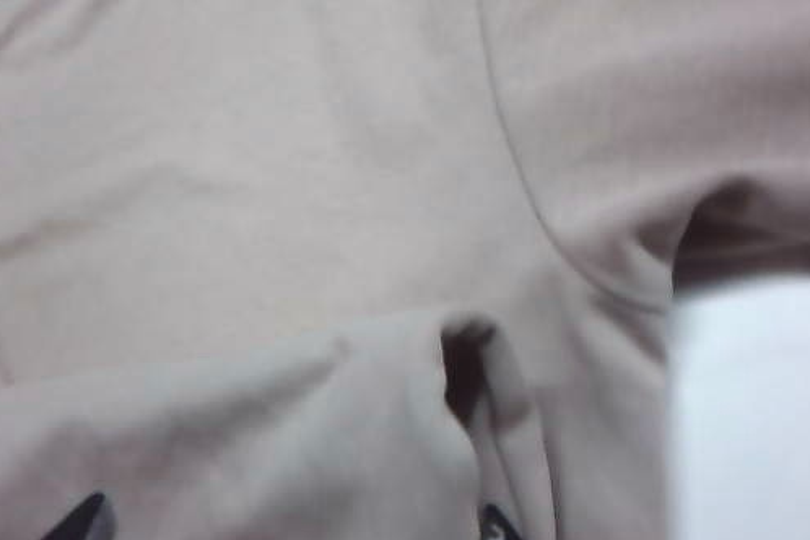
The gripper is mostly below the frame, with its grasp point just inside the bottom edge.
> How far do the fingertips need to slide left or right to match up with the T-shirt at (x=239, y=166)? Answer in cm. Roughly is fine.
Left: 4 cm.
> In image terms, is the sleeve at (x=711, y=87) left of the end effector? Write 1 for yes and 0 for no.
0
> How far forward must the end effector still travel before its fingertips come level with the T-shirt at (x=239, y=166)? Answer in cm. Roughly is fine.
17 cm.
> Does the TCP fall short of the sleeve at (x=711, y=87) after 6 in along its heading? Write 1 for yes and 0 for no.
0
